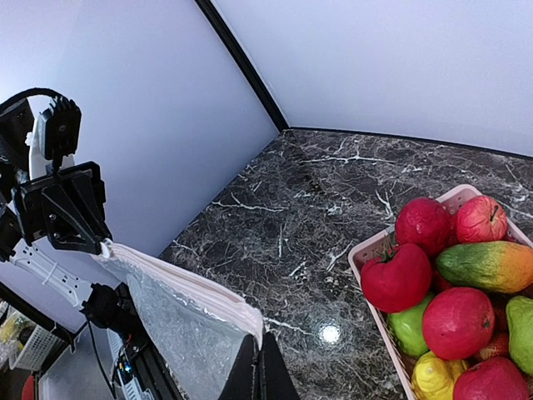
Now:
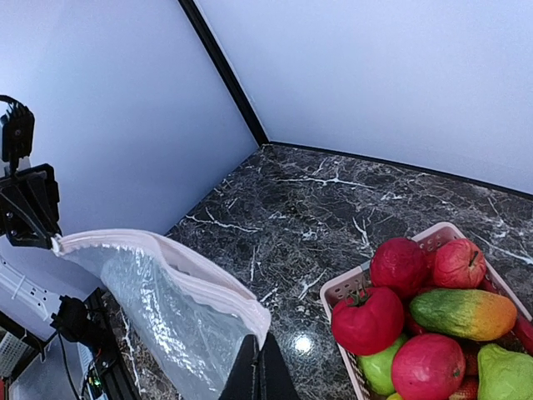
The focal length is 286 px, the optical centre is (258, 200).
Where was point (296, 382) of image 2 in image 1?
[328, 352]
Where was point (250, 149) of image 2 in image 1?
[271, 135]
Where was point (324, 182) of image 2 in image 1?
[346, 160]
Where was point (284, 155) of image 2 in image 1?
[305, 138]
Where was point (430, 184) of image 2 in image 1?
[448, 155]
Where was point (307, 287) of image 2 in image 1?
[335, 259]
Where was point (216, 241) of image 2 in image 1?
[243, 223]
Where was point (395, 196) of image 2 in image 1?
[415, 168]
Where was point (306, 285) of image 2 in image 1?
[334, 257]
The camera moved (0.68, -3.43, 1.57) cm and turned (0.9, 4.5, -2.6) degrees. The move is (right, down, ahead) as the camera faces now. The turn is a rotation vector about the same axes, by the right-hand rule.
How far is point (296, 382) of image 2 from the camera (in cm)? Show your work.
In image 1: (328, 352)
Lens distortion: too large to triangulate
Depth by eye ≈ 34.8 cm
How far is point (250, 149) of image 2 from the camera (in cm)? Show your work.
In image 1: (271, 135)
Lens distortion: small
Corrected for the turn = (271, 135) rotated by (-0.9, -4.5, 2.6) degrees = (251, 140)
Shift in y = 140 - 149 = -9 px, too small to triangulate
Depth by eye ≈ 96.7 cm
